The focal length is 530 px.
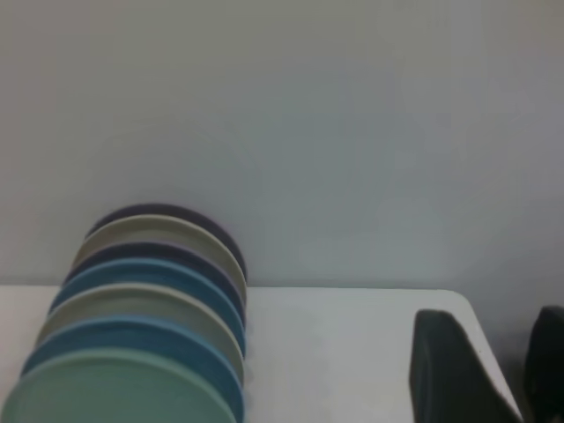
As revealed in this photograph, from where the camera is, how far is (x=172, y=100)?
560mm

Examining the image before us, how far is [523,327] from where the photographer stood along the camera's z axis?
819mm

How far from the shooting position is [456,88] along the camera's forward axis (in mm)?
571

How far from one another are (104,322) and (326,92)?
31.6cm

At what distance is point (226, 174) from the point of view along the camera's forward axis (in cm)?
62.0

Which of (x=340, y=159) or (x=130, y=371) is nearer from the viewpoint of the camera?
(x=130, y=371)

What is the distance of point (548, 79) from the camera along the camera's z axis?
57.2 centimetres

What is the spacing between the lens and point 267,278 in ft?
2.393

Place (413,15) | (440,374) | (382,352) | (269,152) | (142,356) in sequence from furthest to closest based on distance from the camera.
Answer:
(382,352)
(269,152)
(413,15)
(142,356)
(440,374)

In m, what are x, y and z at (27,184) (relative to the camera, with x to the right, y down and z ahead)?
(-0.283, -0.036, 0.614)

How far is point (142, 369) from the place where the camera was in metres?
0.414

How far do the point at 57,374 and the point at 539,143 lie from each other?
55.2 centimetres

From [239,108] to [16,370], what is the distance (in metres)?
0.396

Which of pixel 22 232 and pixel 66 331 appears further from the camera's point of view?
pixel 22 232

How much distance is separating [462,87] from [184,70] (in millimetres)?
290

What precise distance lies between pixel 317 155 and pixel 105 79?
0.786 feet

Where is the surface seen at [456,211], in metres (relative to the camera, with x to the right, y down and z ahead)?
(0.224, -0.006, 0.675)

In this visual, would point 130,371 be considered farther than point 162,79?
No

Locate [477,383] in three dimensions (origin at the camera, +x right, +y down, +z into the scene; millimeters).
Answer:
(34, 29, 93)

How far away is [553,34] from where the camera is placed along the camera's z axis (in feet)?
1.779

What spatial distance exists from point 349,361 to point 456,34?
1.286 ft

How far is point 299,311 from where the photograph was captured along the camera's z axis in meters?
0.737

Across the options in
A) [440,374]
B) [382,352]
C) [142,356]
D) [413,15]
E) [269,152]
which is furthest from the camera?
[382,352]
